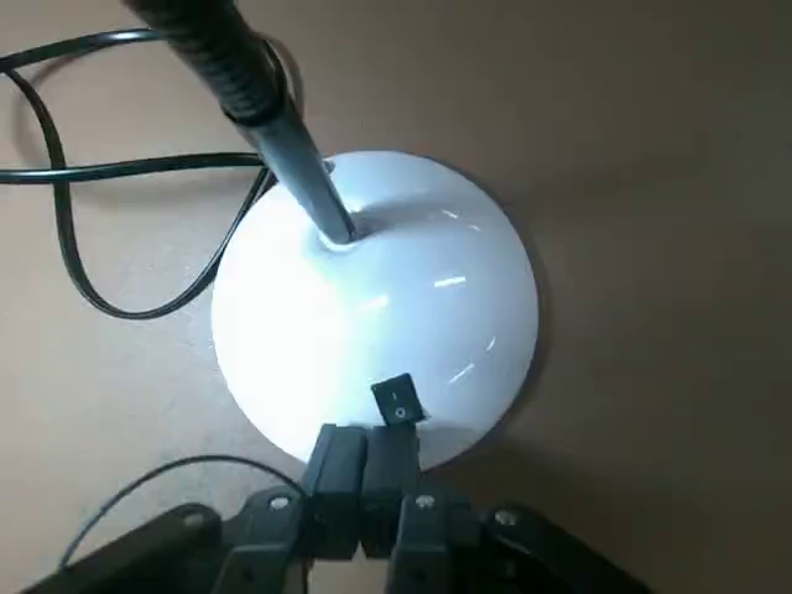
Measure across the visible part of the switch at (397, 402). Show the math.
Actual size ≈ 1.5 cm
Edges: (379, 409), (416, 395)
Size in the image = √((416 - 379)² + (409 - 395)²) = 40 px
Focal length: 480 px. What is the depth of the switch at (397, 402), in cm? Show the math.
Depth = focal length × actual size / size in the image = 480 × 1.5 / 40 = 18.0 cm
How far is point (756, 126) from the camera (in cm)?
20.8
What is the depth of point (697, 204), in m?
0.207
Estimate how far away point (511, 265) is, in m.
0.197
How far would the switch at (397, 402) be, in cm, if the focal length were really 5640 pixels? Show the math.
Depth = focal length × actual size / size in the image = 5640 × 1.5 / 40 = 211.5 cm
